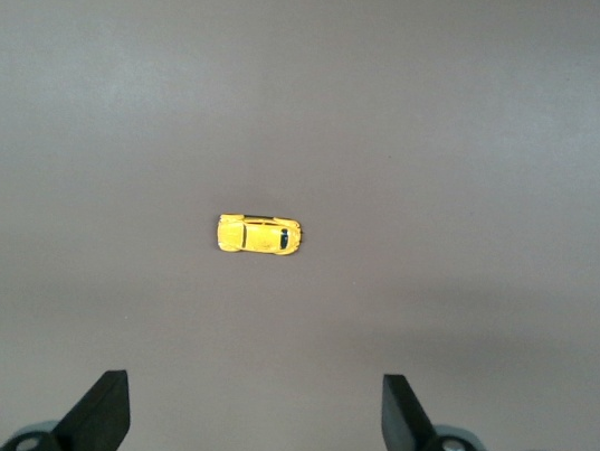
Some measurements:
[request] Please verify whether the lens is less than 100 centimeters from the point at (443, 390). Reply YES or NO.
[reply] YES
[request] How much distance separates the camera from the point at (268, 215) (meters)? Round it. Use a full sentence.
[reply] Looking through the camera, the point at (268, 215) is about 0.57 meters away.
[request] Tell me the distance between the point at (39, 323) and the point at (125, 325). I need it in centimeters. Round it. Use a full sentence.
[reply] The vector from the point at (39, 323) to the point at (125, 325) has a length of 12 centimeters.
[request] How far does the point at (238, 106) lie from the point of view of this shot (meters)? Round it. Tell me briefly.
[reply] The point at (238, 106) is at a depth of 0.55 meters.
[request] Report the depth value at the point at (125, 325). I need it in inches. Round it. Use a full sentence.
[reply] In camera coordinates, the point at (125, 325) has a depth of 23 inches.
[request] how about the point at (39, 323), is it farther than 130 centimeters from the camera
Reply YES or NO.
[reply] NO
